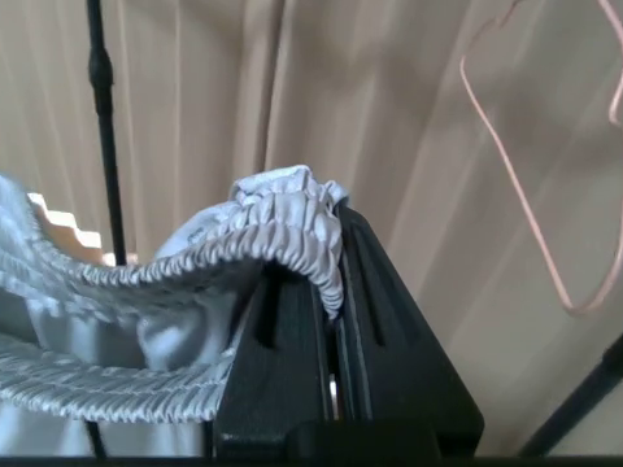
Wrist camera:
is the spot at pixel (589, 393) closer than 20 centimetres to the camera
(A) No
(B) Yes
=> (A) No
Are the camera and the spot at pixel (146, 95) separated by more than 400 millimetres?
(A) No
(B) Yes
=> (B) Yes
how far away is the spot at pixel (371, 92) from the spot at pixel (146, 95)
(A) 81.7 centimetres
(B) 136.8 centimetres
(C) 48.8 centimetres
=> (C) 48.8 centimetres
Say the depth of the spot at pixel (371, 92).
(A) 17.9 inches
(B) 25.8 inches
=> (B) 25.8 inches
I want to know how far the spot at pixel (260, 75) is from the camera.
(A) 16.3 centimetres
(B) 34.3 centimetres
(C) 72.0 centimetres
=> (C) 72.0 centimetres
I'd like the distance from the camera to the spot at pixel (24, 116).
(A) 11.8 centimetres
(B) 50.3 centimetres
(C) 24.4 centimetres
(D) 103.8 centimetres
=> (D) 103.8 centimetres
